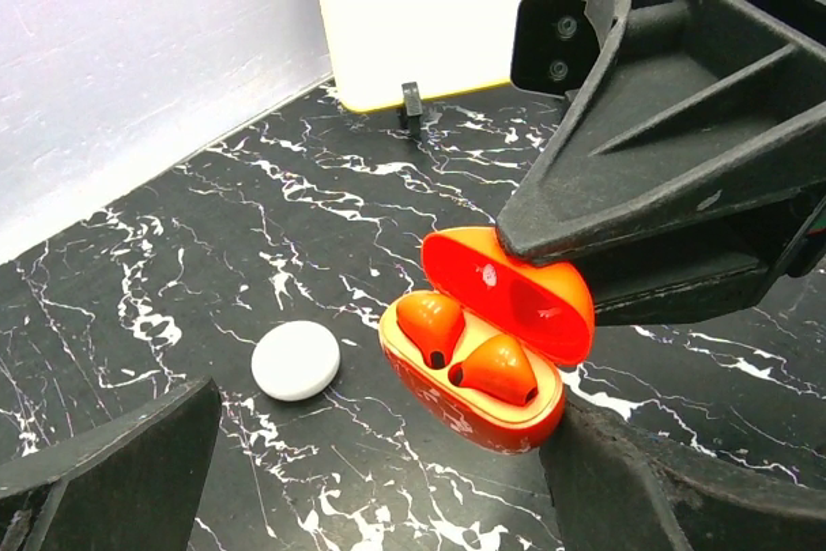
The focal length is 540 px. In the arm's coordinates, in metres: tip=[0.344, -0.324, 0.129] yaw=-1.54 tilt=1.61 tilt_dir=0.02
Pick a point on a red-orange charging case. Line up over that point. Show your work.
Red-orange charging case: at (521, 299)
Going straight down, the gripper lands at: (414, 549)
Offset right in the image: about 0.039 m
Offset up in the image: about -0.002 m
Image right, in the arm's axes = (cos(yaw), sin(yaw)) = (cos(-1.54), sin(-1.54)) = (0.031, -1.000)
Image up, in the arm's axes = (-sin(yaw), cos(yaw)) = (1.000, 0.031)
Move = offset right * image right + offset up * image up = 0.039 * (0.031, -1.000) + (-0.002) * (1.000, 0.031) = (-0.001, -0.039) m
Goal = tip + move = (0.344, -0.324) + (-0.001, -0.039) = (0.343, -0.363) m
Length of the move = sqrt((-0.001)^2 + (-0.039)^2) = 0.039 m
Already lined up (within 0.02 m)? 0.039 >= 0.02, so no
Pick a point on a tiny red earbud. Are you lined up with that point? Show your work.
Tiny red earbud: at (432, 320)
Going straight down, the gripper lands at: (414, 549)
Offset right in the image: about 0.019 m
Offset up in the image: about -0.002 m
Image right, in the arm's axes = (cos(yaw), sin(yaw)) = (cos(-1.54), sin(-1.54)) = (0.031, -1.000)
Image up, in the arm's axes = (-sin(yaw), cos(yaw)) = (1.000, 0.031)
Move = offset right * image right + offset up * image up = 0.019 * (0.031, -1.000) + (-0.002) * (1.000, 0.031) = (-0.001, -0.019) m
Goal = tip + move = (0.344, -0.324) + (-0.001, -0.019) = (0.343, -0.343) m
Length of the move = sqrt((-0.001)^2 + (-0.019)^2) = 0.019 m
Lined up (within 0.02 m)? 0.019 < 0.02, so yes
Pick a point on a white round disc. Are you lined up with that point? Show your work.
White round disc: at (295, 359)
Going straight down, the gripper lands at: (414, 549)
Offset right in the image: about -0.059 m
Offset up in the image: about 0.099 m
Image right, in the arm's axes = (cos(yaw), sin(yaw)) = (cos(-1.54), sin(-1.54)) = (0.031, -1.000)
Image up, in the arm's axes = (-sin(yaw), cos(yaw)) = (1.000, 0.031)
Move = offset right * image right + offset up * image up = -0.059 * (0.031, -1.000) + 0.099 * (1.000, 0.031) = (0.097, 0.062) m
Goal = tip + move = (0.344, -0.324) + (0.097, 0.062) = (0.441, -0.262) m
Length of the move = sqrt(0.097^2 + 0.062^2) = 0.115 m
Lined up (within 0.02 m)? 0.115 >= 0.02, so no
